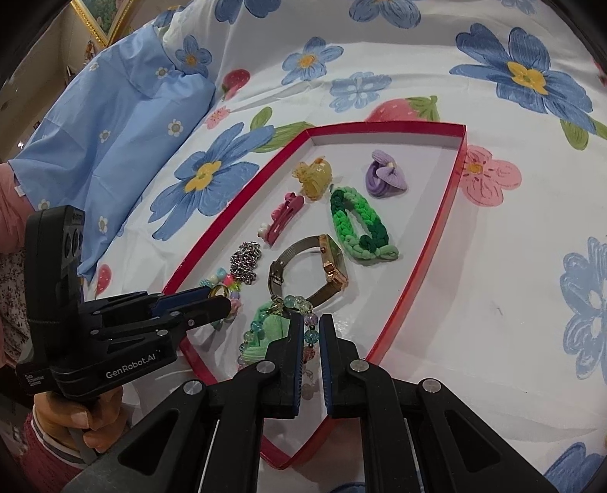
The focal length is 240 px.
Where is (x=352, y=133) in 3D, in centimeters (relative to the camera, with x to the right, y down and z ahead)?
(5.9, -13.9, 26.1)

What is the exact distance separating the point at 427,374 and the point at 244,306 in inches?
5.74

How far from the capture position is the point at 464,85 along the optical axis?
219mm

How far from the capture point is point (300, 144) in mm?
302

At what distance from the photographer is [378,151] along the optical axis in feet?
0.66

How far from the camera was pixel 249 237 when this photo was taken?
240mm

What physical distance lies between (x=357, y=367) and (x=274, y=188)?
0.783 feet

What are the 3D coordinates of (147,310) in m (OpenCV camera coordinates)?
(-0.128, 0.050, 0.159)

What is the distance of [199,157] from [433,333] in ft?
1.68

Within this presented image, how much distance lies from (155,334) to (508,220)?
0.813ft

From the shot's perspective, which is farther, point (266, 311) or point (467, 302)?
point (266, 311)

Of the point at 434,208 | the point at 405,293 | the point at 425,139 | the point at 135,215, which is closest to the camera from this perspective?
the point at 405,293

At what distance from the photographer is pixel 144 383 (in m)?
0.13

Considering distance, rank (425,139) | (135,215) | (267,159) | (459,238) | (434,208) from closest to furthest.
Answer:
(459,238) → (434,208) → (425,139) → (267,159) → (135,215)

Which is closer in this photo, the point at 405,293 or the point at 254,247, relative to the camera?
the point at 405,293

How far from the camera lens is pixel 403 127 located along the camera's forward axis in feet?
0.69

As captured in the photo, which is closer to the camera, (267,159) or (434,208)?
(434,208)

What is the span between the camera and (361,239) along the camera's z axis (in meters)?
0.16

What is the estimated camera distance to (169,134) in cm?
50.9

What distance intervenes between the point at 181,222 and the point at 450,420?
14.77 inches

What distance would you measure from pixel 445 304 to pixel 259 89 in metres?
0.56

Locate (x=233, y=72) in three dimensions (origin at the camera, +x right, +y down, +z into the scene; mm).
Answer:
(-191, -476, 498)

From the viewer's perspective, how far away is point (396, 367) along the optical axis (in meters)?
0.11
